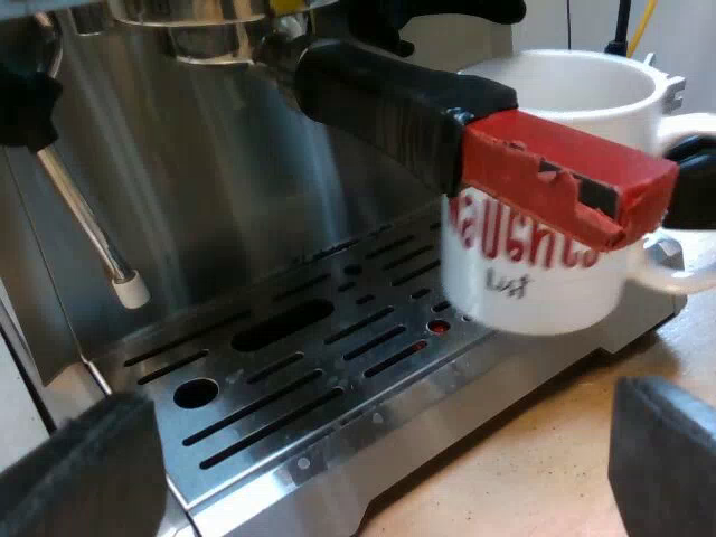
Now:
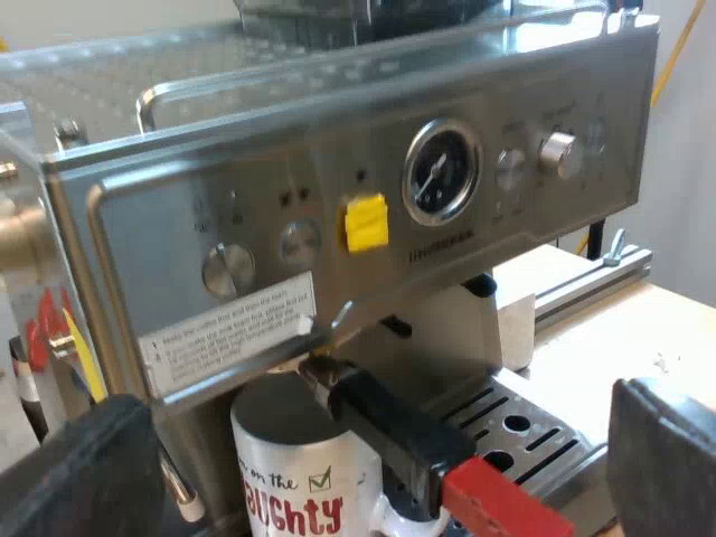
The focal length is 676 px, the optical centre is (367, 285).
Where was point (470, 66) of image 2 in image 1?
out of view
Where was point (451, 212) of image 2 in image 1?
out of view
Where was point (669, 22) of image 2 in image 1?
out of view
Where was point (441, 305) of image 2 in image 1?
[447, 64]
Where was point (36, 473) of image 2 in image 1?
on the gripper
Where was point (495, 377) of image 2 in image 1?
hidden
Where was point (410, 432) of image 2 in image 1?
[413, 84]
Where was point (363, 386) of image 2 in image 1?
[343, 52]
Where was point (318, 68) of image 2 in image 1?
out of view
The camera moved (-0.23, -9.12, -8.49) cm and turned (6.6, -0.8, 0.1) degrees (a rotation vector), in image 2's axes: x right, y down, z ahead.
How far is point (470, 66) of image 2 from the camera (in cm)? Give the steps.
Same point in image 1: out of view, so can't triangulate
Depth by eye ≈ 28.0 cm
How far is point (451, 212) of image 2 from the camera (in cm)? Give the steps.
Same point in image 1: out of view, so can't triangulate
Depth by eye ≈ 30.0 cm
